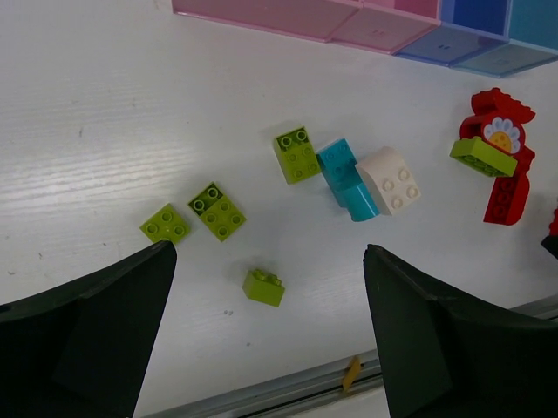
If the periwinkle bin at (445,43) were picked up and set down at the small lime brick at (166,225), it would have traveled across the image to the left.
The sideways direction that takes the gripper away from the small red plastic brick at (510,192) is left.
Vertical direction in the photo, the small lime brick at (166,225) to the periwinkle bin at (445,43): up.
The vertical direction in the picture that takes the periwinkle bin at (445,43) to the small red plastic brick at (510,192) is down.
